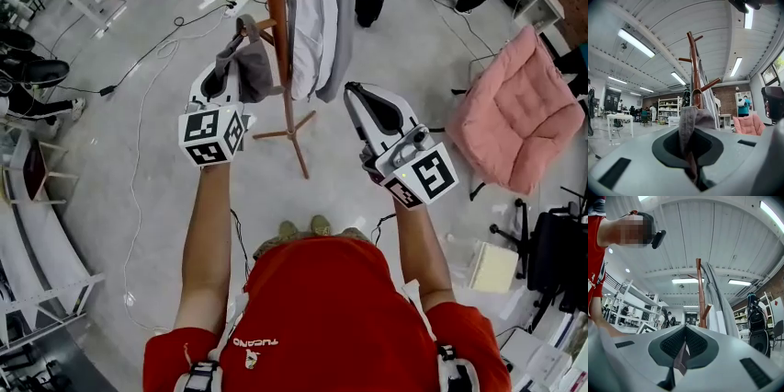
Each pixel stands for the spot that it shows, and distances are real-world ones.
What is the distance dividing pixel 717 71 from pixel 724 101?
6.083 ft

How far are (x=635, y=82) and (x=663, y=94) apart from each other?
242.1 cm

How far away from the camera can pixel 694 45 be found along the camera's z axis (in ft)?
0.921

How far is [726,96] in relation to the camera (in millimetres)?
3112

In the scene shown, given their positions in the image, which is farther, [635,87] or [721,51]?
[635,87]

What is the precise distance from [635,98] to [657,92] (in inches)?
96.91

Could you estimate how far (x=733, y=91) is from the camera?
2.970 meters

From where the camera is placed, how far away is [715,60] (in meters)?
1.833

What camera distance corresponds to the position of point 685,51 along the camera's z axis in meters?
1.536

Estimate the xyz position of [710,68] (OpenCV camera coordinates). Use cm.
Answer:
(112.0, -133.1, 233.8)

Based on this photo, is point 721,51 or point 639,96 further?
point 639,96

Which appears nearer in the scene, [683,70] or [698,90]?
[698,90]

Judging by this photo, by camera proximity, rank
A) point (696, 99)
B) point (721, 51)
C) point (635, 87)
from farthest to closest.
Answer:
point (635, 87), point (721, 51), point (696, 99)

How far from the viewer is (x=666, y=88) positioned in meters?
4.482

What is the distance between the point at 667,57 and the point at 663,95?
3781mm

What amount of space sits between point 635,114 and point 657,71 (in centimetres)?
367.6

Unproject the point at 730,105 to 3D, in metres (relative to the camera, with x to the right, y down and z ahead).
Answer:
(2.643, 0.448, 2.920)

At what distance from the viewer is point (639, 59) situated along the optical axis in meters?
1.581

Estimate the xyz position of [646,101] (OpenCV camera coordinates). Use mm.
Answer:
(-4303, 444, 5564)

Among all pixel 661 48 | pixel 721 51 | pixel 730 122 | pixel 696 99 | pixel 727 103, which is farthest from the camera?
pixel 727 103

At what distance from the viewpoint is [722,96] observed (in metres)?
3.223

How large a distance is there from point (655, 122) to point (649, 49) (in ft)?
13.984

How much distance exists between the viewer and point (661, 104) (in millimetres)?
4320
